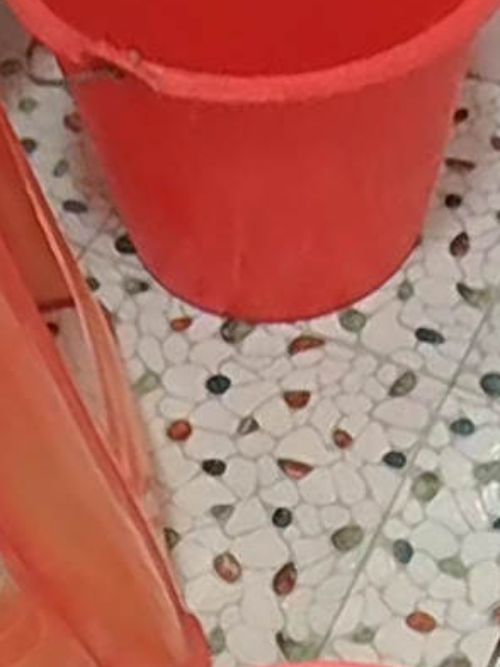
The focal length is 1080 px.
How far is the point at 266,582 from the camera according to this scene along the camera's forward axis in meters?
0.69

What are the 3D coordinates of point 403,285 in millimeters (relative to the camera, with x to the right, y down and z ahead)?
(115, -34, 815)

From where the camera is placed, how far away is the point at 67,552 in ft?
1.61

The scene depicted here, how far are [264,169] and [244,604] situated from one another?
0.27 meters

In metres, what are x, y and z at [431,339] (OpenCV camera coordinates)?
(0.131, 0.006, 0.786)

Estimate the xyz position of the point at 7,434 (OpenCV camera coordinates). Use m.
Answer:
(-0.093, 0.040, 0.416)

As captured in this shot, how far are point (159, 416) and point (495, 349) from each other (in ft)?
0.81

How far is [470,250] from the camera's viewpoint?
83.1 cm

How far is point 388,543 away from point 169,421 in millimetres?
177

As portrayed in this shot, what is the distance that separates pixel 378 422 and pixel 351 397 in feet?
0.09

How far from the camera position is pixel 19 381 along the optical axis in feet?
1.33

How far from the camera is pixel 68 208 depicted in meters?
0.88

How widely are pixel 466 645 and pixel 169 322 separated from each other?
321 millimetres

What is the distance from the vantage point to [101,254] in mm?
848

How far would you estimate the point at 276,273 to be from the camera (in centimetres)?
74.2

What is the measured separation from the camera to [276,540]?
2.303 feet

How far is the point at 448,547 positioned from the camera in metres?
0.69
